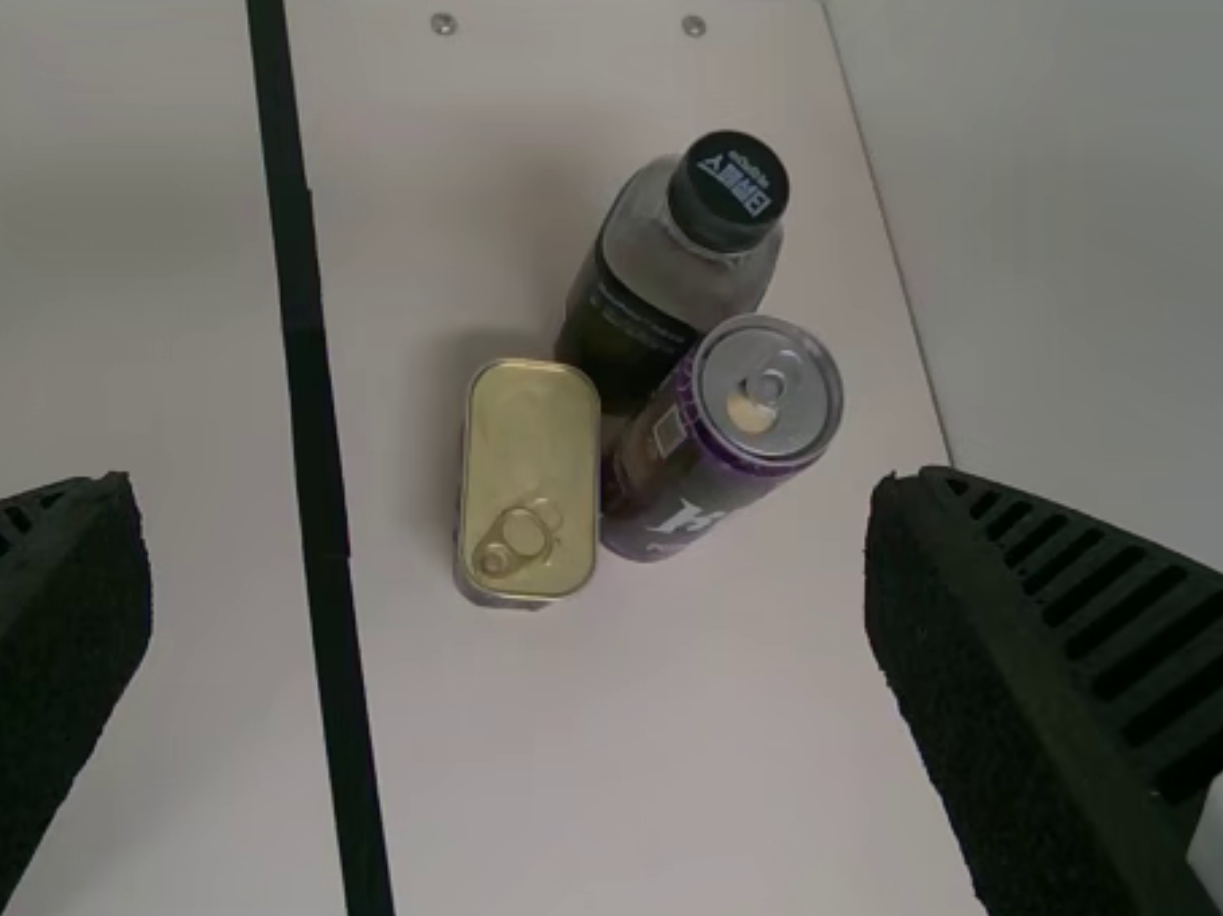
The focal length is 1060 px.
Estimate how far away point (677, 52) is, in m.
0.581
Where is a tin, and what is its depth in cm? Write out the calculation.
Location: (529, 480)
Edges: (524, 605), (535, 360)
Apparent span = sqrt((535 - 524)**2 + (605 - 360)**2) = 245 px
Actual span ~ 10.3 cm
Depth = focal length * actual span / apparent span = 1060 * 10.3 / 245 = 44.6 cm
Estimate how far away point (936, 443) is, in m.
0.542
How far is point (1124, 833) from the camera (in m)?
0.064
